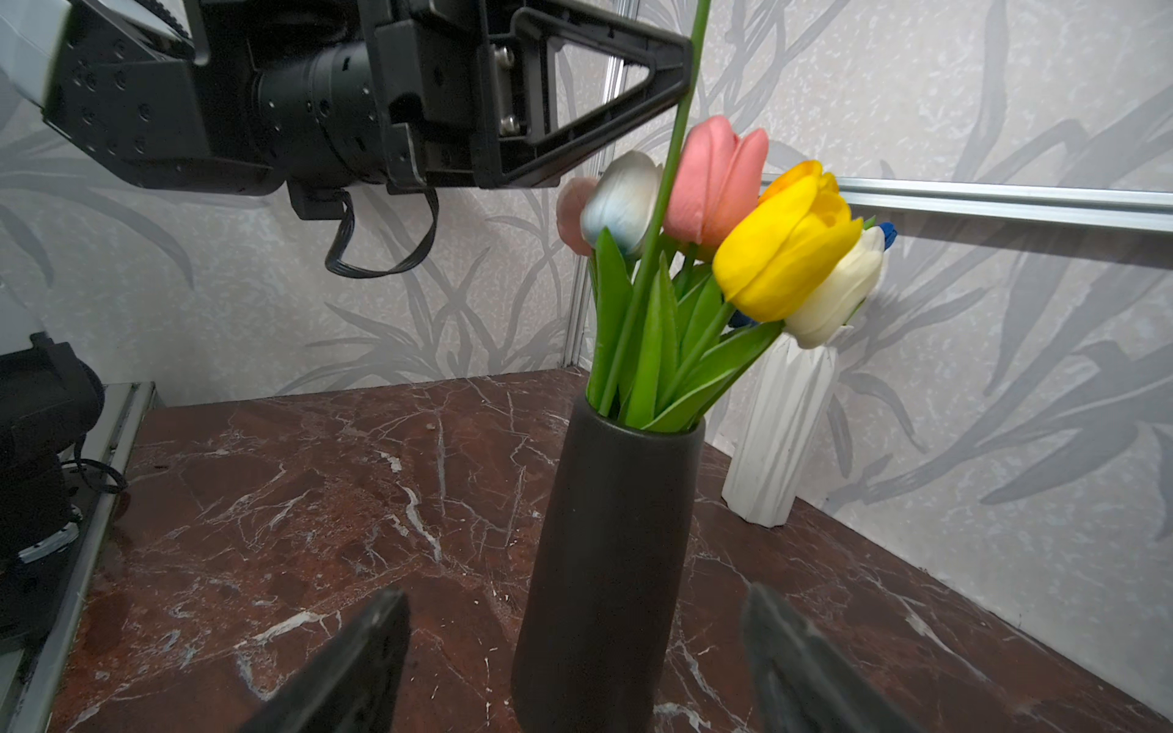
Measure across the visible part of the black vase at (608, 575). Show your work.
True span ≈ 8.0 cm
Edges: (535, 560), (678, 590)
Span in the image = sqrt((678 - 535)^2 + (590 - 560)^2) = 146 px
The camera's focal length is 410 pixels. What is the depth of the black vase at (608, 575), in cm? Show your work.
Distance = focal length * true span / span in the image = 410 * 8.0 / 146 = 22.5 cm
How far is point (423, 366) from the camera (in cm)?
80.7
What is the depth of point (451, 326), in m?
0.817
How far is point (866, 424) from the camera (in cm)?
55.8
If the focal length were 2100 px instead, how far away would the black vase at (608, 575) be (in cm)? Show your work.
Distance = focal length * true span / span in the image = 2100 * 8.0 / 146 = 115.1 cm
